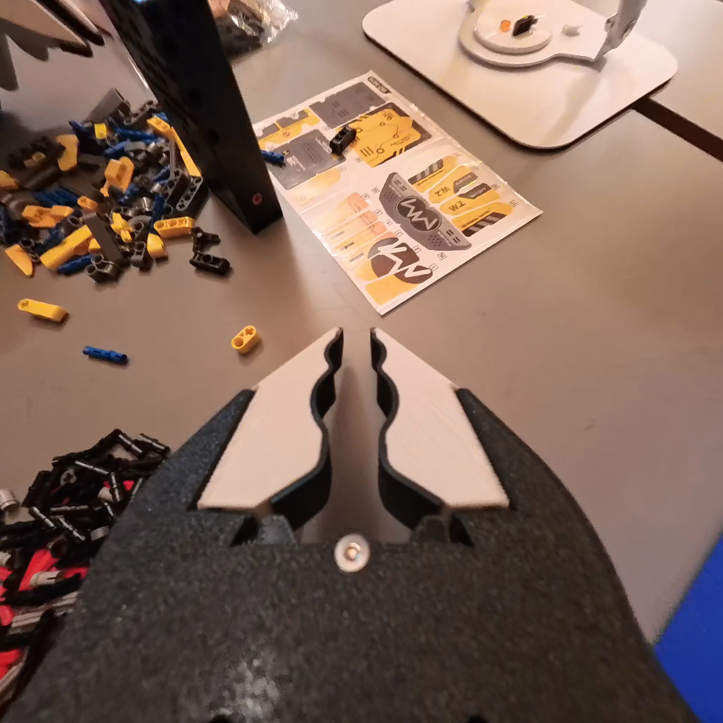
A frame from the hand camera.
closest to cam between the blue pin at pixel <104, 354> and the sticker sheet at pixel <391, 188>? The blue pin is the nearer one.
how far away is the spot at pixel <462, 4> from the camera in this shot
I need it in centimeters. Approximately 27.6 centimeters.
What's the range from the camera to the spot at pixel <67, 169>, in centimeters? 21.6 centimeters or so.
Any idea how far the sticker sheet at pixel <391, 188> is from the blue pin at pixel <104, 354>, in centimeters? They're about 20.2 centimeters apart.
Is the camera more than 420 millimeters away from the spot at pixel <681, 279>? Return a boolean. false
